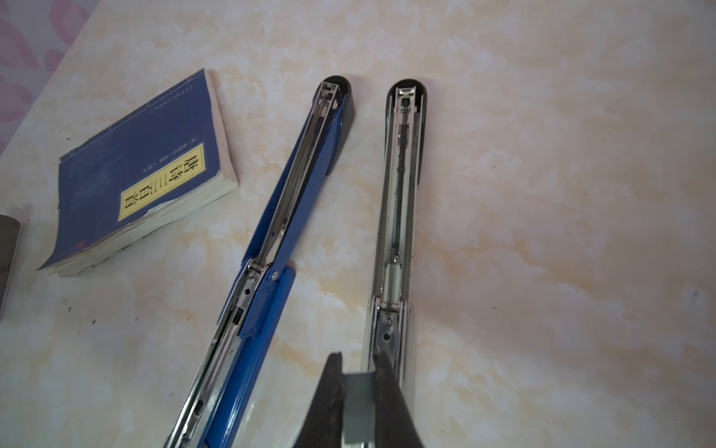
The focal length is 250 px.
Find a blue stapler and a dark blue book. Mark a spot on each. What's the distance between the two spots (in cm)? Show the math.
Blue stapler: at (214, 405), depth ≈ 15.8 cm
Dark blue book: at (153, 168), depth ≈ 22.6 cm
Difference in the image plane ≈ 18.0 cm
Depth difference = 22.6 - 15.8 = 6.8 cm
Total distance = √(difference in the image plane² + depth difference²) = √(18.0² + 6.8²) = 19.2 cm
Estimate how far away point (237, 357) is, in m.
0.165
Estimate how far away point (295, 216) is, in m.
0.174
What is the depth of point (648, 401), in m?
0.131
